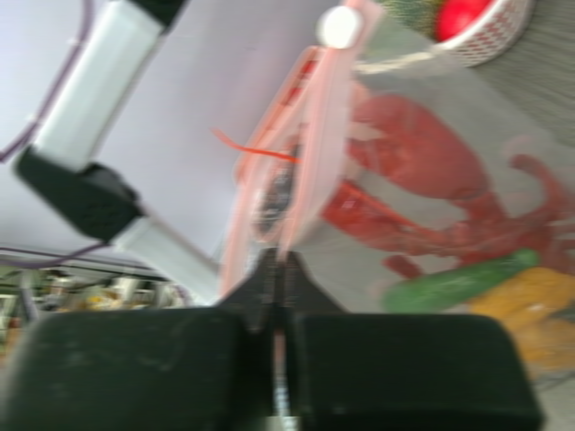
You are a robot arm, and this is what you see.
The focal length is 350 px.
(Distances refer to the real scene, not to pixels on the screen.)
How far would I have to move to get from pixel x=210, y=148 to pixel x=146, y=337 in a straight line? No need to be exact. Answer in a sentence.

The straight-line distance between pixel x=210, y=148 and pixel x=146, y=337 is 729 millimeters.

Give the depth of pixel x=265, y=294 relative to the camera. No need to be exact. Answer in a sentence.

From where the picture was taken, pixel x=265, y=294 is about 94 millimeters away.

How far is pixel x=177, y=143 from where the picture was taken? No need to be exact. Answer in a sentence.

The photo places pixel x=177, y=143 at a depth of 698 millimeters.

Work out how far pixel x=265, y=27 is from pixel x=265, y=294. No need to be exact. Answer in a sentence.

The Euclidean distance from pixel x=265, y=27 to pixel x=265, y=294 measures 624 millimeters.

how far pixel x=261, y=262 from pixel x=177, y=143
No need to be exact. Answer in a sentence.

In the real scene, pixel x=261, y=262 and pixel x=177, y=143 are separated by 633 millimeters, point to point.

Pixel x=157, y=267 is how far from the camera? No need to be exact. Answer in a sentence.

Along the camera's viewing axis, pixel x=157, y=267 is 459 millimeters out.

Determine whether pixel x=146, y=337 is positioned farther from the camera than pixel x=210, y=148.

no

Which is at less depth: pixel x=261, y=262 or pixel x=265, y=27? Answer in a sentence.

In the comparison between pixel x=261, y=262 and pixel x=265, y=27, the closer to the camera is pixel x=261, y=262.

